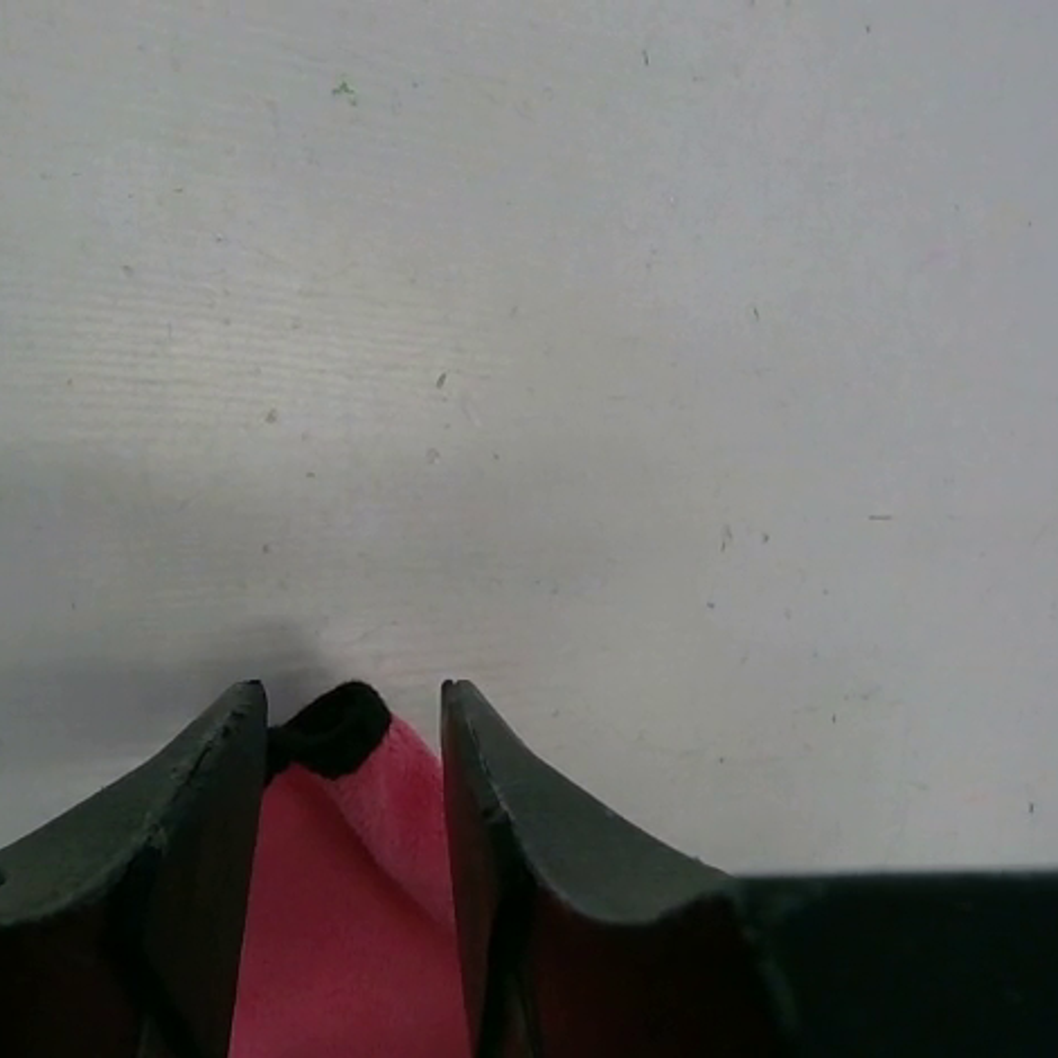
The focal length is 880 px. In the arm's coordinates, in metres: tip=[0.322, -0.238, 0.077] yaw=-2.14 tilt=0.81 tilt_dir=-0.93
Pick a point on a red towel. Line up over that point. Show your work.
Red towel: pixel (352, 996)
Where the gripper would land: (270, 625)
Offset right in the picture ≈ 0.018 m
Offset up in the picture ≈ -0.093 m
Picture right, in the arm's axes = (cos(yaw), sin(yaw)) = (cos(-2.14), sin(-2.14)) = (-0.539, -0.842)
Picture up, in the arm's axes = (-sin(yaw), cos(yaw)) = (0.842, -0.539)
Move = offset right * picture right + offset up * picture up = 0.018 * (-0.539, -0.842) + (-0.093) * (0.842, -0.539) = (-0.088, 0.035) m
New position = tip + move = (0.322, -0.238) + (-0.088, 0.035) = (0.234, -0.203) m
Length of the move = sqrt((-0.088)^2 + 0.035^2) = 0.095 m
Lined up before the move (within 0.02 m)? 0.095 >= 0.02, so no
